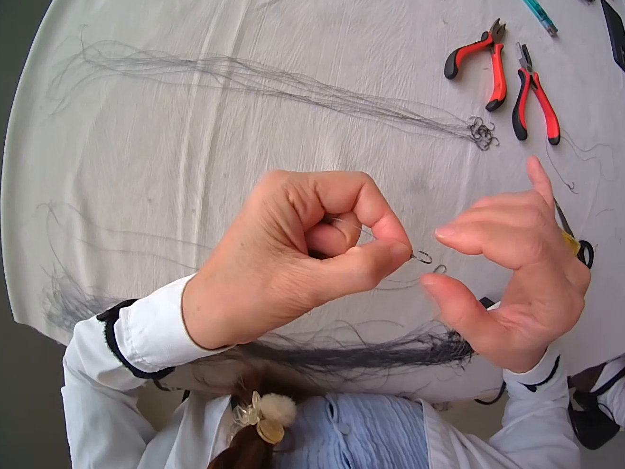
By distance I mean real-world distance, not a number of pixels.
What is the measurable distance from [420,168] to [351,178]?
0.137 m

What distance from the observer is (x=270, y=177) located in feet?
0.411

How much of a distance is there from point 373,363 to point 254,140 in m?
0.232

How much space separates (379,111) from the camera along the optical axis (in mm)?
228

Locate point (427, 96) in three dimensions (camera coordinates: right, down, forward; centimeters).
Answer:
(10.0, -12.5, 22.8)

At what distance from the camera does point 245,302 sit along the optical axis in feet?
0.373

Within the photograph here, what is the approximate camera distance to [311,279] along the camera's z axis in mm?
114

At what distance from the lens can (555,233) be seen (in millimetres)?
99

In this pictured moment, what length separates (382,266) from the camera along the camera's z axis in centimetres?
11.6

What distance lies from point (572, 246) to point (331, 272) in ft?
1.109

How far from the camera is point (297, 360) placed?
0.261 metres

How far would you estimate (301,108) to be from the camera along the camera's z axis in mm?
224

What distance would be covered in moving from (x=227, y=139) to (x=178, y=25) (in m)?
0.136

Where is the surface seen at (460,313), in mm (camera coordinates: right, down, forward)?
(65, 36, 115)

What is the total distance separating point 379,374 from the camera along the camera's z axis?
0.269m

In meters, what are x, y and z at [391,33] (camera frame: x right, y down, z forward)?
(0.066, -0.186, 0.215)

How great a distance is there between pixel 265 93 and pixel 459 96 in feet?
0.585
